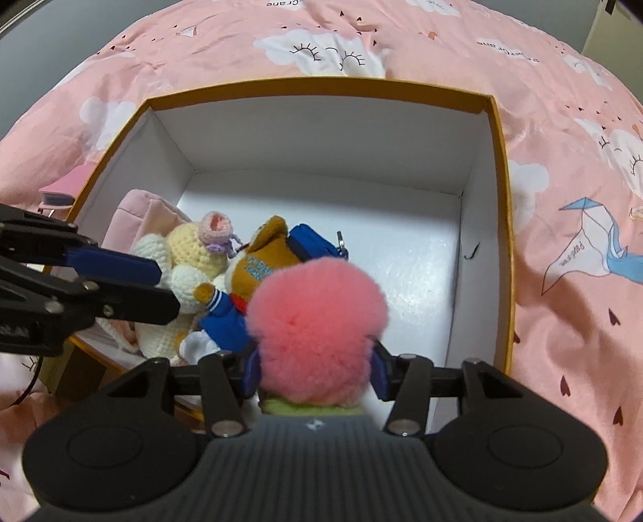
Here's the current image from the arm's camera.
Query: is there a bed here
Return a boolean.
Result: True
Query: Depth-wise, how much farther is the point at x=451, y=70 than the pink pompom at x=317, y=317 in inches?
Result: Approx. 6.2 in
